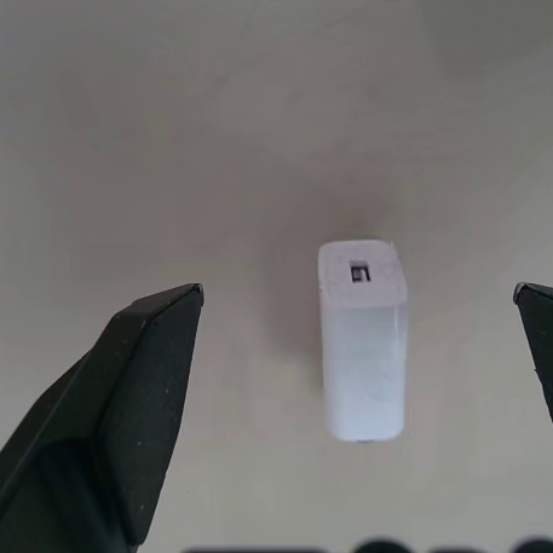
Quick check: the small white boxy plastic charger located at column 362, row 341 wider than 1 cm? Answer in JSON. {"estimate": true}
